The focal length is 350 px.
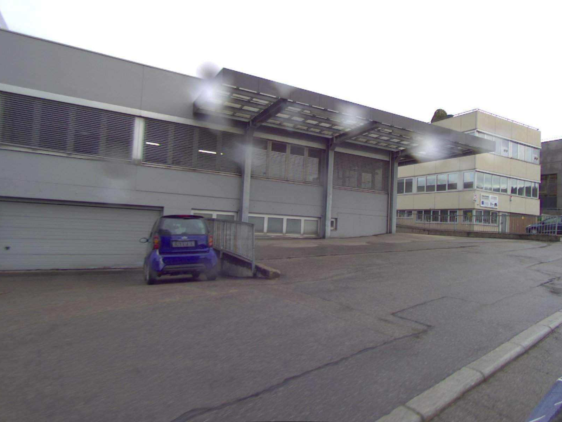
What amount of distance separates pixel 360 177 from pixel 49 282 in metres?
14.7

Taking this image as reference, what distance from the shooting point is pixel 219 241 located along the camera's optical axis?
1052cm

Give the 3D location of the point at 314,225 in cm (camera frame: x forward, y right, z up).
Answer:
(1785, 175, -74)

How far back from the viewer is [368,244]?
48.1 ft

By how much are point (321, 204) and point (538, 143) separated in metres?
27.6

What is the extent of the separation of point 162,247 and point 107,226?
7.08m

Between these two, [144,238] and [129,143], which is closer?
[144,238]

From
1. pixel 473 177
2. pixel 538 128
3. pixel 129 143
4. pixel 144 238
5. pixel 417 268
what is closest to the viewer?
pixel 417 268

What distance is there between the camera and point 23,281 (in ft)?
34.0

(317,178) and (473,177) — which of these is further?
(473,177)

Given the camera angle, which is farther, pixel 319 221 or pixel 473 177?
pixel 473 177

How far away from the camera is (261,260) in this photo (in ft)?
31.7

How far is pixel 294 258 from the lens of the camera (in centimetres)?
1016

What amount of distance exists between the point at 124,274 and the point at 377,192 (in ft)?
43.7

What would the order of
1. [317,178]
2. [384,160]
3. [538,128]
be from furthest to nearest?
[538,128]
[384,160]
[317,178]

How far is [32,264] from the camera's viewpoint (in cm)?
1254

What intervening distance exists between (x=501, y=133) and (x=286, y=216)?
23836mm

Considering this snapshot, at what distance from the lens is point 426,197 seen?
32.8 meters

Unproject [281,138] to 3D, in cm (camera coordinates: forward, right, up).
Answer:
(1678, 5, 334)

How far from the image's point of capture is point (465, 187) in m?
29.4

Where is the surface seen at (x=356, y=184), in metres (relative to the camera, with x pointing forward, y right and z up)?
(18.91, 4.13, 1.39)

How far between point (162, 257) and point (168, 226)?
0.87 m

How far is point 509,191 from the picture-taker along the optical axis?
3056cm
